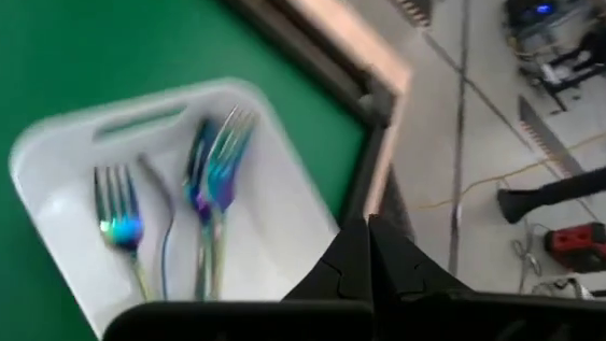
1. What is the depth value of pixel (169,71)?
Roughly 30.5cm from the viewpoint.
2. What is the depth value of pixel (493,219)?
Roughly 223.9cm from the viewpoint.
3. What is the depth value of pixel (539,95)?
Roughly 381.4cm from the viewpoint.
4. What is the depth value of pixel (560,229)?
Roughly 256.2cm from the viewpoint.
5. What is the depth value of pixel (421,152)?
Roughly 203.7cm from the viewpoint.
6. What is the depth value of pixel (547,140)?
Roughly 340.9cm from the viewpoint.
